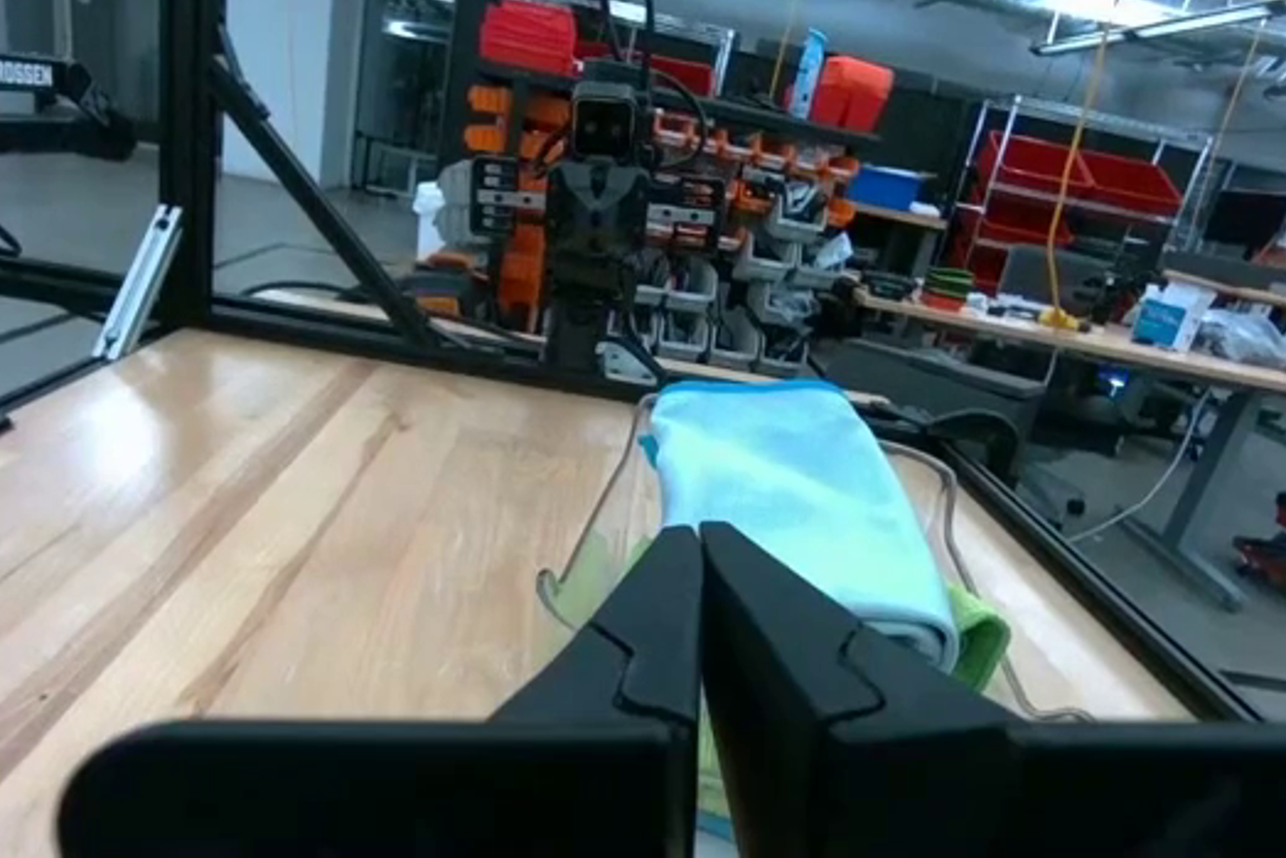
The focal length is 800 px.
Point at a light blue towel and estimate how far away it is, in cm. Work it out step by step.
Pixel: (763, 451)
Endpoints: (654, 404), (930, 551)
Apparent size = √((930 − 654)² + (551 − 404)²) = 313 px
Physical size ≈ 14.2 cm
Depth = focal length × physical size / apparent size = 800 × 14.2 / 313 = 36.3 cm
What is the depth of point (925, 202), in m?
3.831
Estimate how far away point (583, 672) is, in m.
0.065
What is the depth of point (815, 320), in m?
2.436
